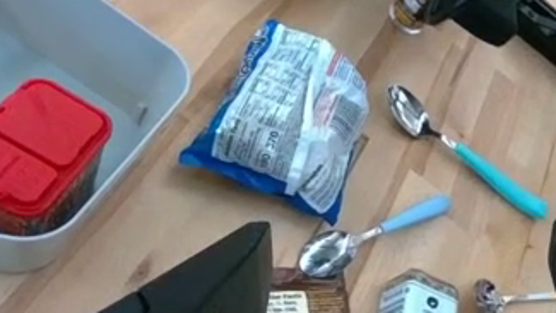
Measure the width of the snack bag at column 276, row 141 from the image. Use millimeters. Number only. 96
Give me the range from the camera to the red-lidded container. Use millimeters. Number only. 249
I want to know how far the spice jar at column 416, row 312 is from the camera. Use millimeters. Number only. 368
How far back from the lens is the snack bag at column 276, row 141 (millimeters)? Number only. 371
